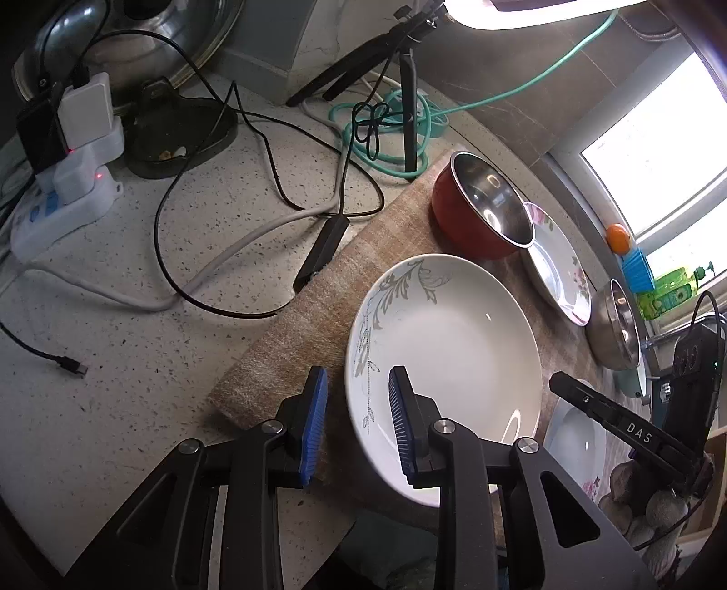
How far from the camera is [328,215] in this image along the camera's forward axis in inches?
9.63

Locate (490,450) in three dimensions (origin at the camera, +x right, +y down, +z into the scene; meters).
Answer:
(0.040, 0.045, 0.069)

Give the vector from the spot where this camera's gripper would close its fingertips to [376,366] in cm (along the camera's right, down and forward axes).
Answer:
(1.2, 0.8, 4.8)

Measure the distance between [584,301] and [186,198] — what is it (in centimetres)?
49.1

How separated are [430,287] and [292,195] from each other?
5.91 inches

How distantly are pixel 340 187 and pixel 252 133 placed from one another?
0.127 meters

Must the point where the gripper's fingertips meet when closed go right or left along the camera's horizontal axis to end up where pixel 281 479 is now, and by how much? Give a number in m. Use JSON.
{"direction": "left", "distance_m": 0.021}

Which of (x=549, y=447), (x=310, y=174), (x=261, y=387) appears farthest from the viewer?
(x=310, y=174)

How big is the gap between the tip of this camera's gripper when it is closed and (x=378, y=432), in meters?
0.056

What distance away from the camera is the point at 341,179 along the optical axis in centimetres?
27.0

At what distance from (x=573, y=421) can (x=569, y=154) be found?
1.900ft

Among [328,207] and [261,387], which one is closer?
[261,387]

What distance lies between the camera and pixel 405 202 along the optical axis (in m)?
0.245

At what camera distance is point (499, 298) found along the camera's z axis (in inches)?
8.62

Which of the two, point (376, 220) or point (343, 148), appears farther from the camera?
point (343, 148)

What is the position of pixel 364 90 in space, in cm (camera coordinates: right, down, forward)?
(1.1, -36.6, 38.4)

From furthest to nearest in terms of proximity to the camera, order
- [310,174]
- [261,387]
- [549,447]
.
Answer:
1. [310,174]
2. [549,447]
3. [261,387]

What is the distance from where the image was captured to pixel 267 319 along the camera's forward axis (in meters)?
0.194

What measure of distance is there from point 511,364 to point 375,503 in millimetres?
161

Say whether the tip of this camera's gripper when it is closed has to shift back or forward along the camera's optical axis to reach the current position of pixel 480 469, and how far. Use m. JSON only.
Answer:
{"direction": "back", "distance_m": 0.072}

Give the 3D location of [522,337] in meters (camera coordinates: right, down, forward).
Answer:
(0.146, 0.032, 0.216)

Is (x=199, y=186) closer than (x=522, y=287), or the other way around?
(x=199, y=186)

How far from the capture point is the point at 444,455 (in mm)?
69

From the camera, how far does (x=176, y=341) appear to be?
161 millimetres

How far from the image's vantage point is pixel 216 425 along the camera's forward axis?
152 mm

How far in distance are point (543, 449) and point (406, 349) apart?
0.136 meters

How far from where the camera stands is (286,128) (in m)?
0.278
